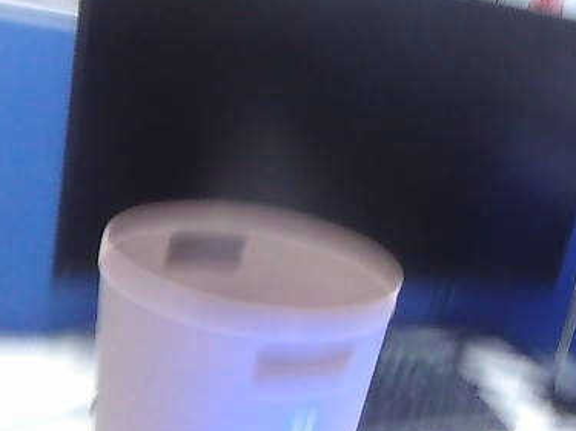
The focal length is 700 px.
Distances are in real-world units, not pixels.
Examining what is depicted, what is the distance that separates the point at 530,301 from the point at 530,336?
65 millimetres

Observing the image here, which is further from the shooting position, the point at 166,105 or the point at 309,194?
the point at 309,194

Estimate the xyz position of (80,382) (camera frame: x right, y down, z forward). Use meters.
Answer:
(-0.222, 0.179, 0.772)

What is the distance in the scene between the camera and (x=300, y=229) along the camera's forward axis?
28.99 inches

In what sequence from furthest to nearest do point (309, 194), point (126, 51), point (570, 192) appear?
point (570, 192)
point (309, 194)
point (126, 51)

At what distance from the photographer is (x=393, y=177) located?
75.8 cm

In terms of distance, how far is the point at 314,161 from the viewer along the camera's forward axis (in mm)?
714

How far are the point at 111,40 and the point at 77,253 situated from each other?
19.9cm

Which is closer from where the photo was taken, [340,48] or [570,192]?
[340,48]

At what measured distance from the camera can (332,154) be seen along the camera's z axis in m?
0.72

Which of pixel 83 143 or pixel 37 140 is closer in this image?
pixel 83 143

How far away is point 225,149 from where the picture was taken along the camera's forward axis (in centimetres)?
67.3

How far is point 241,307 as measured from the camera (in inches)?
22.67

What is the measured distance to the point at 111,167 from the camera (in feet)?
2.10

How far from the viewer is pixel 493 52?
29.44 inches

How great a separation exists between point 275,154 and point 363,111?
103mm

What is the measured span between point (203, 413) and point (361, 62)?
0.41 m

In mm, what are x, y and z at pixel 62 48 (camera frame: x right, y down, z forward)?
(-233, -174, 727)

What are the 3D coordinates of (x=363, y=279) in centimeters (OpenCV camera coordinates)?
(5.6, 4.8, 52.1)

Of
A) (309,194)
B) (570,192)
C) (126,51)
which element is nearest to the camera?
(126,51)

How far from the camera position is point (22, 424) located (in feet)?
2.26

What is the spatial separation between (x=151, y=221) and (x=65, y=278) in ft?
0.59

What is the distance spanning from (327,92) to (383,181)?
4.93 inches
